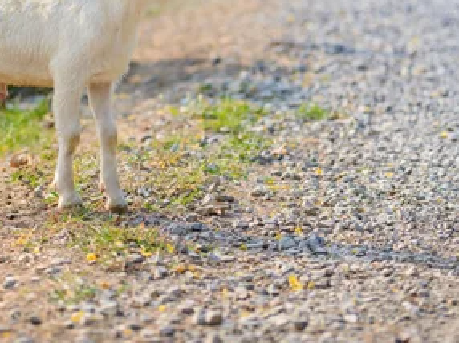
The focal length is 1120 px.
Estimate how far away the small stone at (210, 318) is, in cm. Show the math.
Opposite edges: (194, 317), (223, 319)
Real size ~ 11.5 cm
Size in pixels = sqrt((223 - 194)**2 + (319 - 317)**2) = 29 px
Distance = focal length * real size / size in pixels = 1120 * 11.5 / 29 = 444.1 cm
